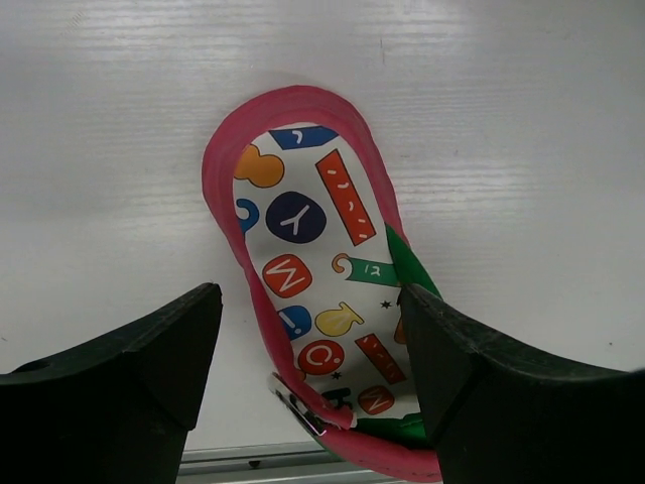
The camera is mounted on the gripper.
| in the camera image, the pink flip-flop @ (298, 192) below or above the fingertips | Above. |
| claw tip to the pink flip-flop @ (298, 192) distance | 1.8 inches. |
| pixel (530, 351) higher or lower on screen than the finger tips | Lower. |
